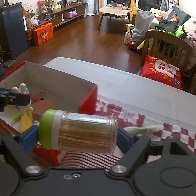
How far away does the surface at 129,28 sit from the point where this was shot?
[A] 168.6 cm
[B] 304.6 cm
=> [B]
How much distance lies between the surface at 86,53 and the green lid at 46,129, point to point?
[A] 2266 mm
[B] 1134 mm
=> [A]
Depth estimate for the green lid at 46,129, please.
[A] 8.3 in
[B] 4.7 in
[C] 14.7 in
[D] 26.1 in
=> [B]
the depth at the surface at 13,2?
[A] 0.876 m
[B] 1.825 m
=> [B]
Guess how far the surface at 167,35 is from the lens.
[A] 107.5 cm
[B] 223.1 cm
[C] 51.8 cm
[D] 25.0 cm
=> [A]
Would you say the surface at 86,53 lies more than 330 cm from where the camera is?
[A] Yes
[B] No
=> [B]
